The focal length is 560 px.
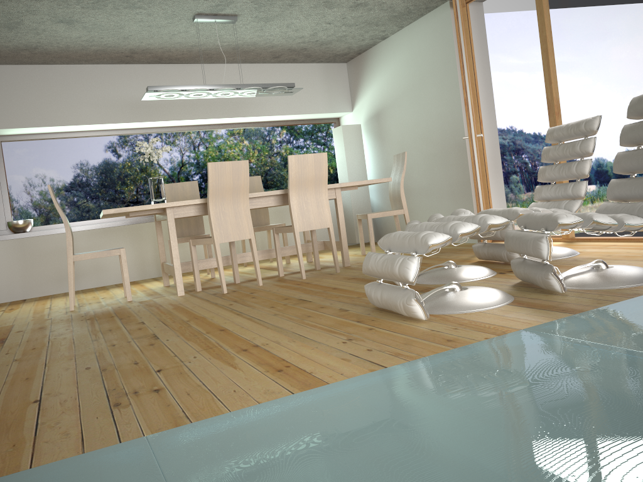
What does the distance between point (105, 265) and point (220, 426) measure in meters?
5.06

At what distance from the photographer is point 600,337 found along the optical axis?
1937mm

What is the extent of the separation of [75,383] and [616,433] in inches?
75.6

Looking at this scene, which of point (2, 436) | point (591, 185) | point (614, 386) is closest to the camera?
point (614, 386)

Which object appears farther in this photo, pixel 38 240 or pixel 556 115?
pixel 38 240

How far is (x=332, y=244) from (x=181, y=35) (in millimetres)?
2697

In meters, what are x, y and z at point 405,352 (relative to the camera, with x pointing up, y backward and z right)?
(-0.48, -2.07, 0.31)

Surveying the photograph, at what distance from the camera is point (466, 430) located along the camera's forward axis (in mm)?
1335

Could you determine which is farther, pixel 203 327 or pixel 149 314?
pixel 149 314

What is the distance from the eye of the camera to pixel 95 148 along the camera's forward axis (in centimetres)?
655

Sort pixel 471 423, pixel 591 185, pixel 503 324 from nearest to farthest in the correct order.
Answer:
pixel 471 423 → pixel 503 324 → pixel 591 185

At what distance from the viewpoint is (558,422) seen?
4.33ft

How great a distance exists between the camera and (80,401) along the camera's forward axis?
197 cm

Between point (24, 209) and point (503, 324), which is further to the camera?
point (24, 209)

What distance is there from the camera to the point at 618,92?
4231 millimetres

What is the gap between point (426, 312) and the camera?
8.17 ft

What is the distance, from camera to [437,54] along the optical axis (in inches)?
229

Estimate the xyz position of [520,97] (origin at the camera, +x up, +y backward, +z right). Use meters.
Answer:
(4.43, -19.43, 6.96)

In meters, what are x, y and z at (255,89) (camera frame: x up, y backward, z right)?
(1.26, -5.21, -0.61)

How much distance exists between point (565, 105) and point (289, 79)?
361 cm

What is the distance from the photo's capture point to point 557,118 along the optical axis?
475 cm

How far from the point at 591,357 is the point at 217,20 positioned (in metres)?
4.53

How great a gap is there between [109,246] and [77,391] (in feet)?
14.3
